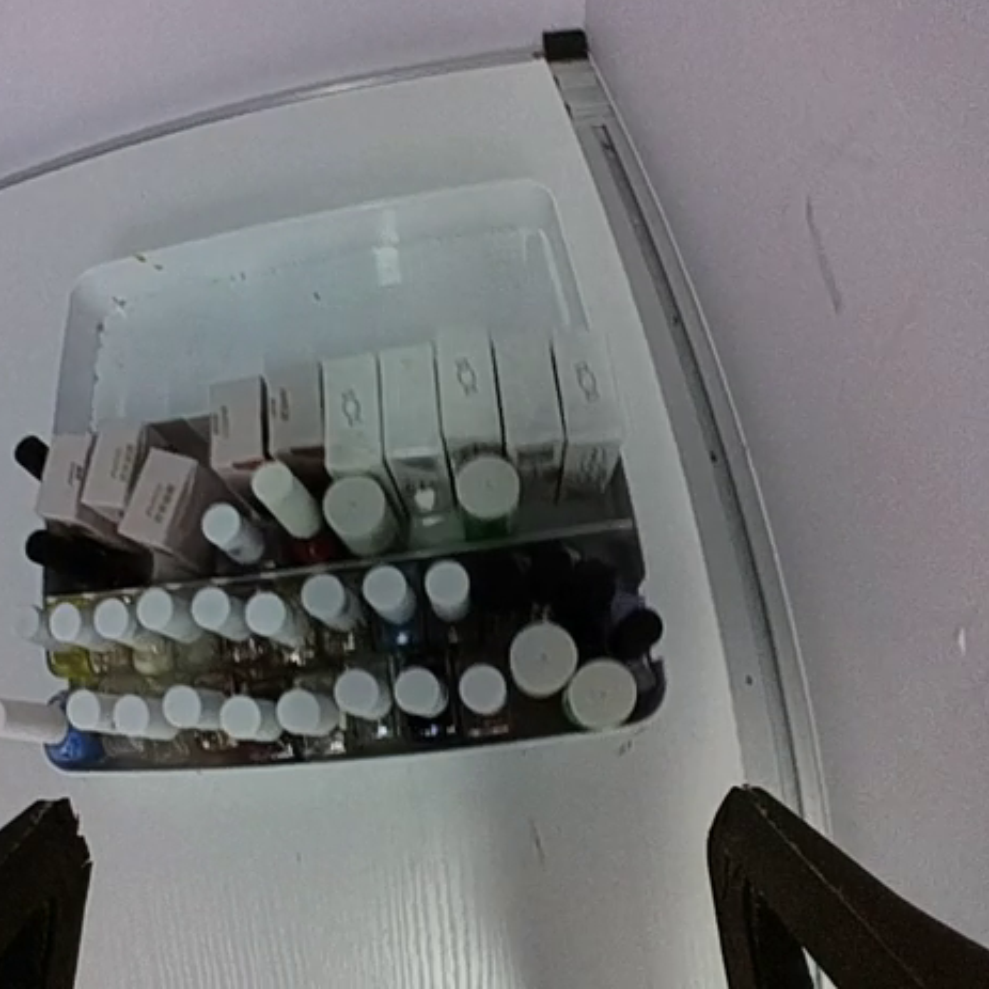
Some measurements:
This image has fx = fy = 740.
end effector lateral offset to the cap at (545, 656): right 5 cm
the white tray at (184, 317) sideways distance from gripper: left 11 cm
the small polish bottle at (387, 592) separation from fingertips: 16 cm
range to the cap at (545, 656): 24 cm
